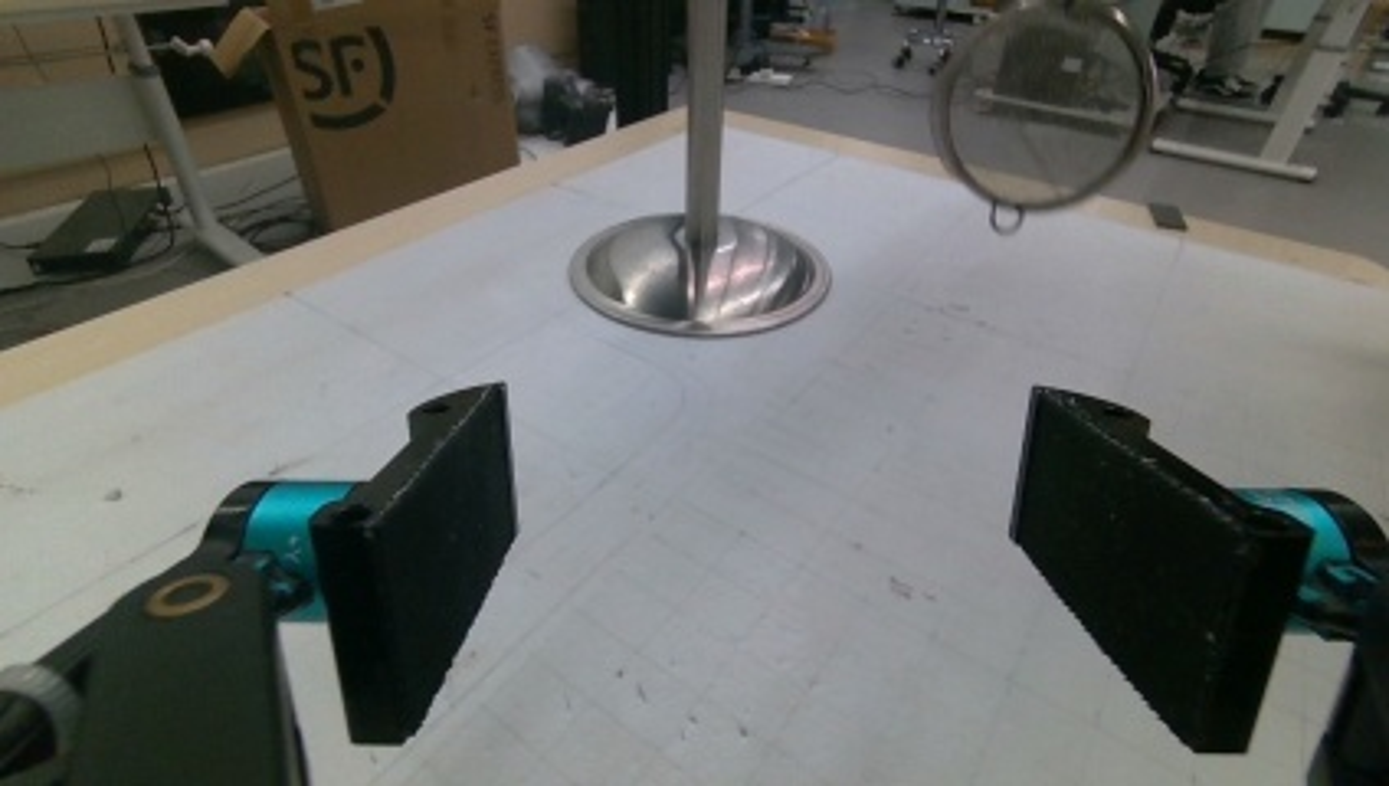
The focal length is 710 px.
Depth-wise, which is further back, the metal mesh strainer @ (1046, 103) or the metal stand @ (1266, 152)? the metal stand
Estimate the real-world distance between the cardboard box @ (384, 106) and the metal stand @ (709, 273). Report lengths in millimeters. about 1632 mm
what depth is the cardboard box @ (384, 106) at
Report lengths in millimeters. about 1702 mm
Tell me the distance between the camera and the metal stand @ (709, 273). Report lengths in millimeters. about 396 mm
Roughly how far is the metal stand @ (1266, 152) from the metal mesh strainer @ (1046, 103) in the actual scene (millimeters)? about 3017 mm
